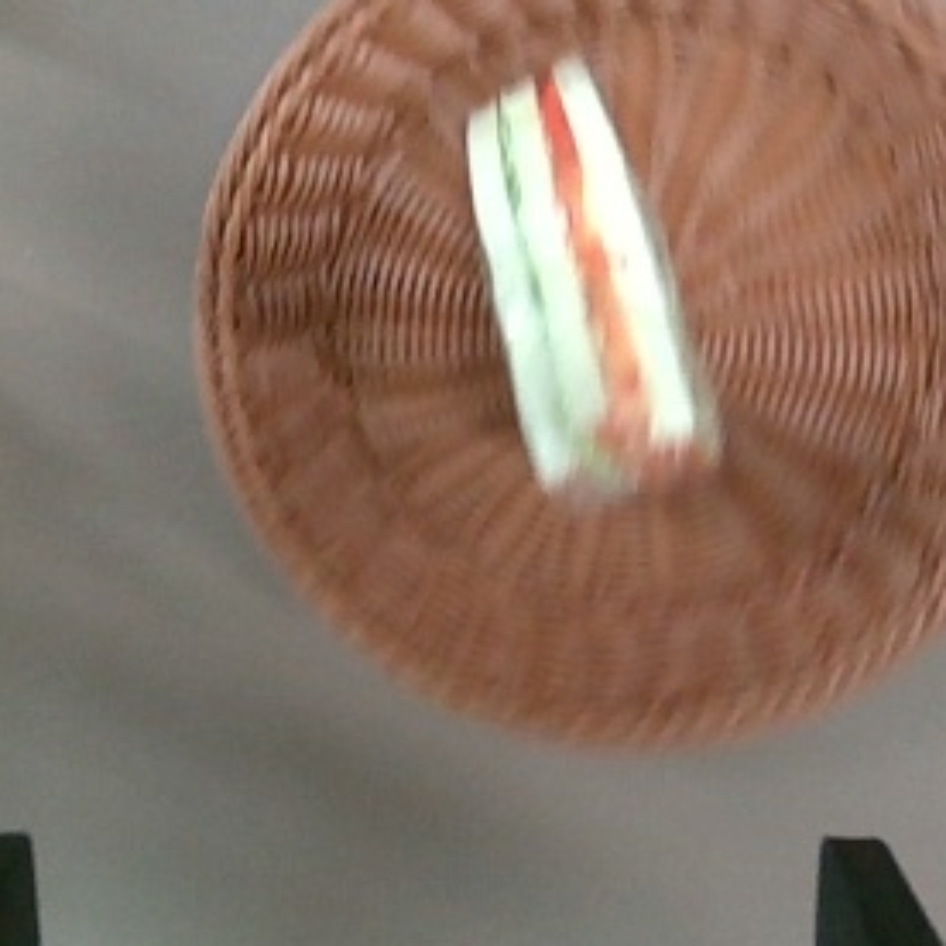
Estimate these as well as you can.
* **the sandwich real width:** 5.3cm
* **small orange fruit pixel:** not found
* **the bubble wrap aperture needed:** not in view
* **basket (x, y):** (886, 481)
